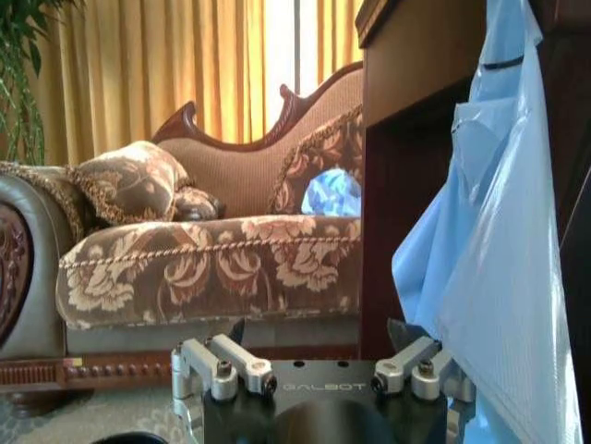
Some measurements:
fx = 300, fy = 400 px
Work out whether the point at x=142, y=53 or the point at x=203, y=182 is the more distant one.
Answer:
The point at x=142, y=53
Can you estimate how far the point at x=331, y=36 is from the point at x=142, y=53 in m?
Answer:
Approximately 1.45 metres
Between the point at x=331, y=36 and the point at x=327, y=178, which is nearer the lens?
Answer:
The point at x=327, y=178
How far away does the point at x=145, y=37 sit from the point where this was shot in m?
Answer:
Approximately 2.24 metres
